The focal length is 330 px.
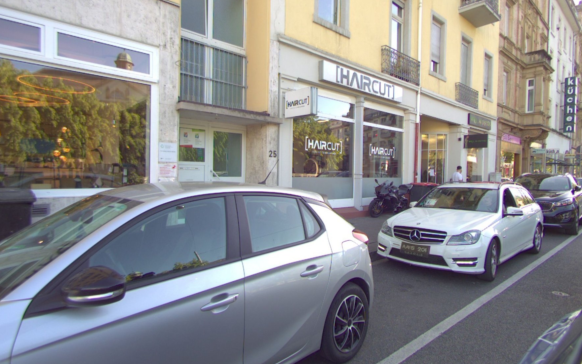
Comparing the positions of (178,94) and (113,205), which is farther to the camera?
(178,94)

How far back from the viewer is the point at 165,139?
6077 millimetres

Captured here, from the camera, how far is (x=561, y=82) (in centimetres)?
2864

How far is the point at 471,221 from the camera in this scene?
505cm

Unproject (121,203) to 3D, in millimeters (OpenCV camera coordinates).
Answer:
(-984, 120, 1886)

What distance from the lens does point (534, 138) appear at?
22.6 metres

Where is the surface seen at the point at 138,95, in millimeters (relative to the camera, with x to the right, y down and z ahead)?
(-3316, -1814, 7038)

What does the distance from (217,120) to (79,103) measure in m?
7.05

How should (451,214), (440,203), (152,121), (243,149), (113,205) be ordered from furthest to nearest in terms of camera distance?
(243,149)
(440,203)
(152,121)
(451,214)
(113,205)

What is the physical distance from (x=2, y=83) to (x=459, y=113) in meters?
17.6

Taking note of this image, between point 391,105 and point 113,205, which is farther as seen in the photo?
point 391,105

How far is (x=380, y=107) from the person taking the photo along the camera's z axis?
11039mm

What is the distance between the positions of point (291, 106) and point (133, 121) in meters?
3.63

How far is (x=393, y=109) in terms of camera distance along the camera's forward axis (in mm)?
11610

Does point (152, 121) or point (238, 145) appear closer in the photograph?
point (152, 121)

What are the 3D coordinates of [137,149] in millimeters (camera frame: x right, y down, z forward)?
(-3348, -681, 7090)

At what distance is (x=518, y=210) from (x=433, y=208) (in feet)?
4.31

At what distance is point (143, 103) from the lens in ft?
22.1

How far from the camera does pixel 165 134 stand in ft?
19.9

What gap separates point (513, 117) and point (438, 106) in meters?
10.1

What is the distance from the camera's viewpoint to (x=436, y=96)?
519 inches

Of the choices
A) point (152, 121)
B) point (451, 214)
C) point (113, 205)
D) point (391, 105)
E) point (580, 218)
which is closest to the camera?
point (113, 205)

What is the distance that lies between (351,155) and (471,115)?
8.90 m
